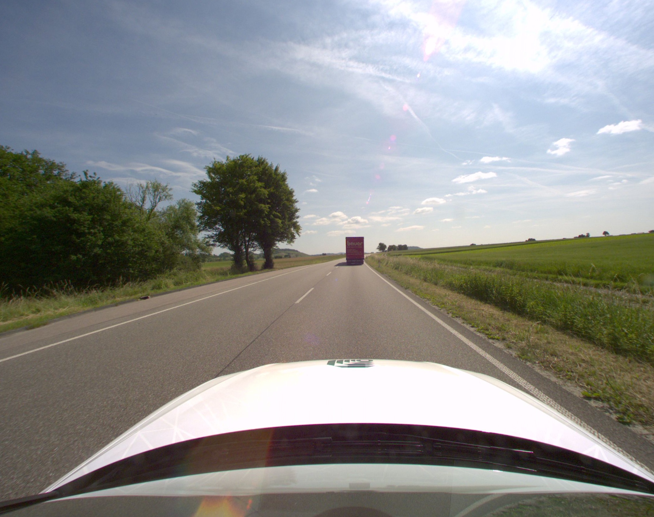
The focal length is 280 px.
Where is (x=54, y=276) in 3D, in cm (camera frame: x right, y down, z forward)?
(-2067, 133, 2302)

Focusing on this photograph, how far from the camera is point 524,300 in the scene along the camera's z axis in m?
6.84

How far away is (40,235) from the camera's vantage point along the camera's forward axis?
2639cm

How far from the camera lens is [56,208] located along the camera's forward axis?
2488 centimetres

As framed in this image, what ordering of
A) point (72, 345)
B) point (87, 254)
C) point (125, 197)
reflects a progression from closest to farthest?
point (72, 345), point (87, 254), point (125, 197)

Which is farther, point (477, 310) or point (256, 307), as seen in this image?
point (256, 307)

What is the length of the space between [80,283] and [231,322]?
1197 inches

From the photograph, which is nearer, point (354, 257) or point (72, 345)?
point (72, 345)

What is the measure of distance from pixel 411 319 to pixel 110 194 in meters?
29.8

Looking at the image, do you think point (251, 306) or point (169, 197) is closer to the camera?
point (251, 306)

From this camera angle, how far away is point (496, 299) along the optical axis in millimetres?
8273

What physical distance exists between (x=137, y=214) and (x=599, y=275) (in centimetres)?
4073

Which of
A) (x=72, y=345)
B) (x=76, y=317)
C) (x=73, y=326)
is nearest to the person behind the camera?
(x=72, y=345)

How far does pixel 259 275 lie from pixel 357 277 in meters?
9.51

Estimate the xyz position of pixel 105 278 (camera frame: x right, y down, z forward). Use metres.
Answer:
(-18.47, 1.62, 25.07)

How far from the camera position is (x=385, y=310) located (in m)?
7.37

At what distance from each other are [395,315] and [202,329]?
4441 millimetres

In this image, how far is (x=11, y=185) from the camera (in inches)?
1498

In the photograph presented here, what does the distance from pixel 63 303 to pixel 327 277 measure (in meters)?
12.5

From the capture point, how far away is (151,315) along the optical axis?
8308 millimetres

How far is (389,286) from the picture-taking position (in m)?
12.9

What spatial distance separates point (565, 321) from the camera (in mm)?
5326

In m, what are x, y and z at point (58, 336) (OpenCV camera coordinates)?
(-5.56, 1.59, 6.31)
